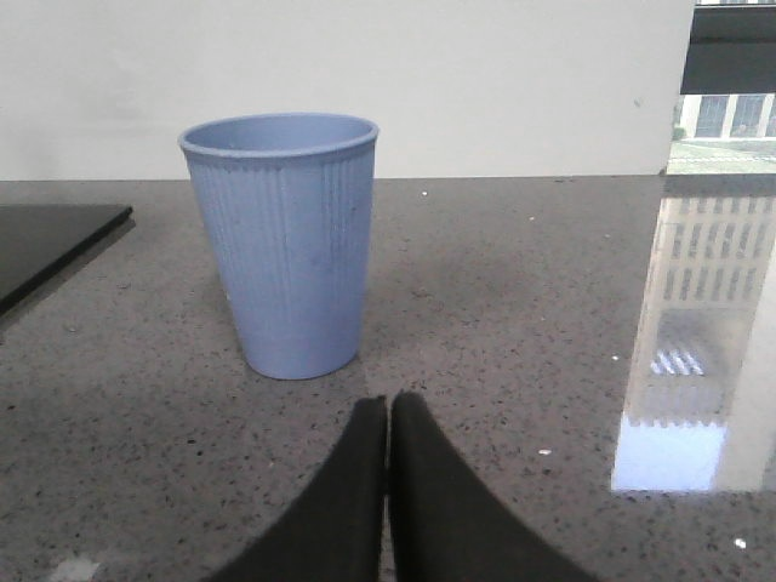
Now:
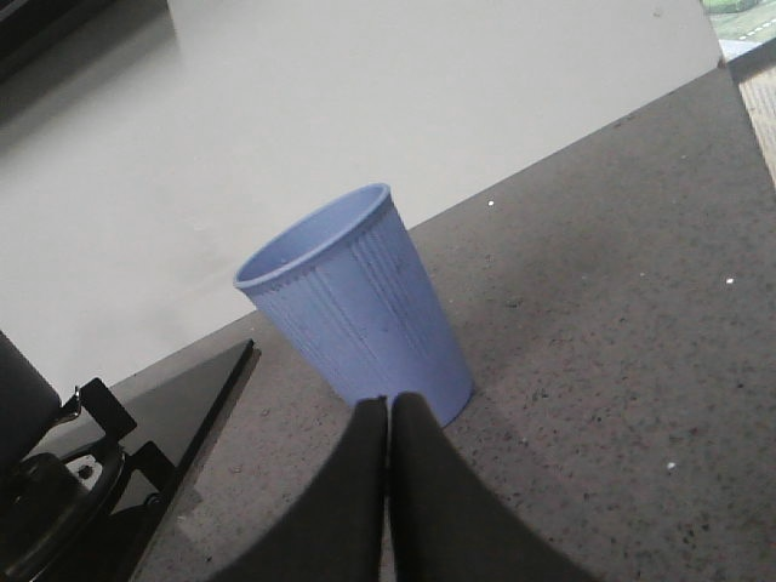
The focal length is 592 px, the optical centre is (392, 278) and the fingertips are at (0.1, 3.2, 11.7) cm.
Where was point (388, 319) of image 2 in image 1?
[321, 253]
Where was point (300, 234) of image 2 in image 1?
[260, 127]
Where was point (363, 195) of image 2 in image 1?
[348, 124]
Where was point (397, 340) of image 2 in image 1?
[319, 277]
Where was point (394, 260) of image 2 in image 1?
[354, 201]
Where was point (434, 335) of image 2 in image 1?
[350, 288]
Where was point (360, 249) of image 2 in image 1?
[331, 173]
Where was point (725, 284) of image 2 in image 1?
[610, 358]
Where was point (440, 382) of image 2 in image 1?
[335, 335]
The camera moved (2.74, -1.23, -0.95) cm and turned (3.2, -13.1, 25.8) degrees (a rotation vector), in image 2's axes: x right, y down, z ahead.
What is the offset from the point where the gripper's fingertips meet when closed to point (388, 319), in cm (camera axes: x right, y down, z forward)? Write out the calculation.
In image 1: (321, 253)
Lens distortion: small
Without the rotation = (321, 253) rotated by (-3.2, 13.1, -25.8) degrees = (456, 288)
Parallax in x = 456 - 388 = 68 px
Pixels from centre = 456 - 392 = 64 px
Depth = (focal length * move right - pixels from centre * move ahead) / parallax = (592 * 2.74 - 64 * (-0.95)) / 68 = (1622.08 - (-60.8)) / 68 = 1682.88 / 68 = 24.7 cm
Right of the camera = (x - centre x) * depth / focal length = (388 - 392) * 24.7 / 592 = -0.2 cm
Down from the camera = (y - centre y) * depth / focal length = (319 - 278) * 24.7 / 592 = 1.7 cm
Offset = (right, down, depth) - fingertips = (-0.2, 1.7, 24.7) - (0.1, 3.2, 11.7) = (-0.3, -1.5, 13.0) cm
Between the fingers? no
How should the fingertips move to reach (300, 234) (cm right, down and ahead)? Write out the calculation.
In image 1: (260, 127)
Lens distortion: small
Without the rotation = (260, 127) rotated by (-3.2, 13.1, -25.8) degrees = (351, 205)
Parallax in x = 351 - 300 = 51 px
Pixels from centre = 351 - 392 = -41 px
Depth = (focal length * move right - pixels from centre * move ahead) / parallax = (592 * 2.74 - (-41) * (-0.95)) / 51 = (1622.08 - 38.95) / 51 = 1583.13 / 51 = 31.0 cm
Right of the camera = (x - centre x) * depth / focal length = (300 - 392) * 31.0 / 592 = -4.8 cm
Down from the camera = (y - centre y) * depth / focal length = (234 - 278) * 31.0 / 592 = -2.3 cm
Offset = (right, down, depth) - fingertips = (-4.8, -2.3, 31.0) - (0.1, 3.2, 11.7) = (-4.9, -5.5, 19.3) cm
Between the fingers? no
